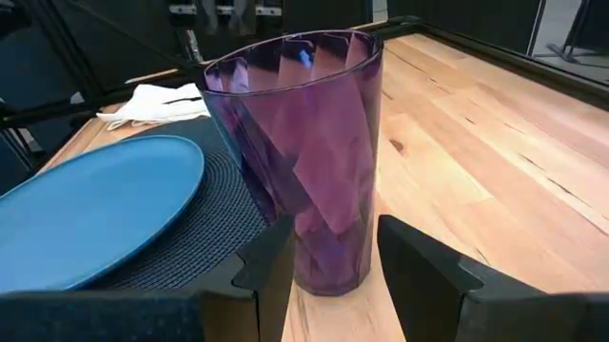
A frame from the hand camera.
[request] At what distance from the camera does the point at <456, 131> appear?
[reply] By my estimate, the point at <456, 131> is 351 millimetres from the camera.
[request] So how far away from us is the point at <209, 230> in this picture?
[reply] Measured from the camera, the point at <209, 230> is 289 millimetres away.
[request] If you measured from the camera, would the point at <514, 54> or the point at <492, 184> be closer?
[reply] From the camera's viewpoint, the closer of the point at <514, 54> and the point at <492, 184> is the point at <492, 184>.
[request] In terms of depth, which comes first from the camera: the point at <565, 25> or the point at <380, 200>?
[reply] In the depth comparison of the point at <565, 25> and the point at <380, 200>, the closer one is the point at <380, 200>.
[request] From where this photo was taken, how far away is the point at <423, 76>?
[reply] The estimated depth of the point at <423, 76> from the camera is 492 millimetres.
